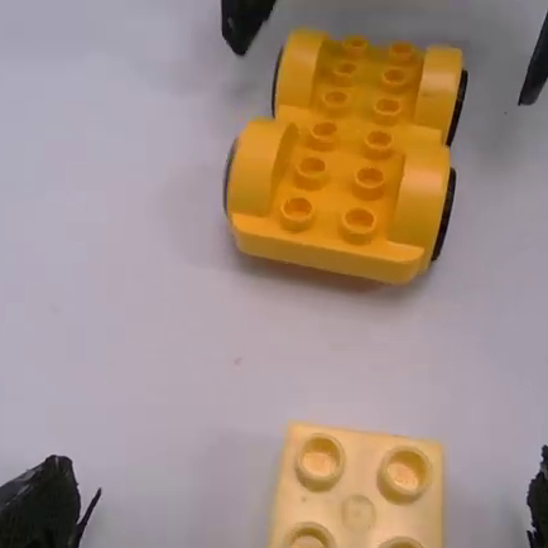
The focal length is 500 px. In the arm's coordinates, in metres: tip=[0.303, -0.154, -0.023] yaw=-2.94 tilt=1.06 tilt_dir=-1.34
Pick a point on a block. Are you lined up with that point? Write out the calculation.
Block: at (357, 510)
Where the gripper would land if it went straight down: (301, 486)
Offset right in the picture ~ 0.011 m
Offset up in the picture ~ -0.005 m
Picture right, in the arm's axes = (cos(yaw), sin(yaw)) = (cos(-2.94), sin(-2.94)) = (-0.980, -0.200)
Picture up, in the arm's axes = (-sin(yaw), cos(yaw)) = (0.200, -0.980)
Move = offset right * picture right + offset up * picture up = 0.011 * (-0.980, -0.200) + (-0.005) * (0.200, -0.980) = (-0.012, 0.003) m
New position = tip + move = (0.303, -0.154) + (-0.012, 0.003) = (0.291, -0.151) m
Distance to move = sqrt((-0.012)**2 + 0.003**2) = 0.012 m
Lined up (within 0.02 m)? 0.012 < 0.02, so yes
